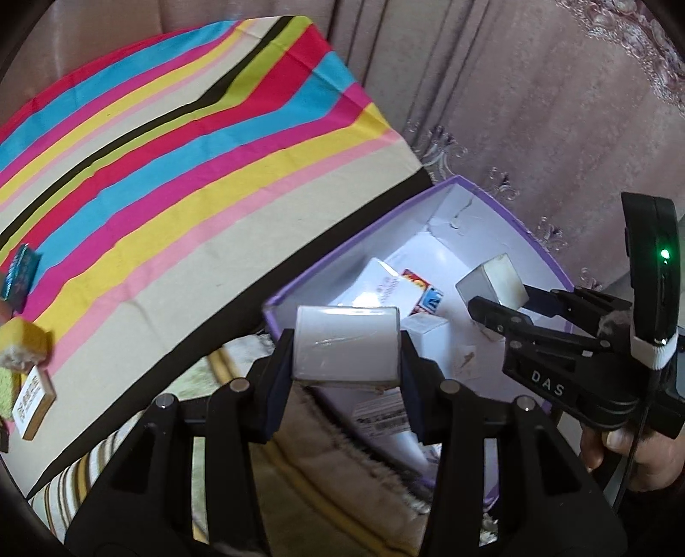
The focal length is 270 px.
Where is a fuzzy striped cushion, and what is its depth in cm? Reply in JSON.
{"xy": [300, 450], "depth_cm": 11.5}
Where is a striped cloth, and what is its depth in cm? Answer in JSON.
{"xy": [171, 172], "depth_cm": 24.0}
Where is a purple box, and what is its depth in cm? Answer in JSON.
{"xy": [492, 202], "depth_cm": 31.0}
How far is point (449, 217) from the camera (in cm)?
37.1
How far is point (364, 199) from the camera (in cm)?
26.5
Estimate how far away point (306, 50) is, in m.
0.30
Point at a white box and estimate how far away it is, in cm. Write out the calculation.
Position in the image: (347, 343)
Edges: (345, 384), (348, 306)
Span in pixels = √((348 − 345)² + (384 − 306)²) = 78 px
True span ≈ 3.3 cm
Distance = focal length × true span ÷ span in pixels = 270 × 3.3 ÷ 78 = 11.4 cm
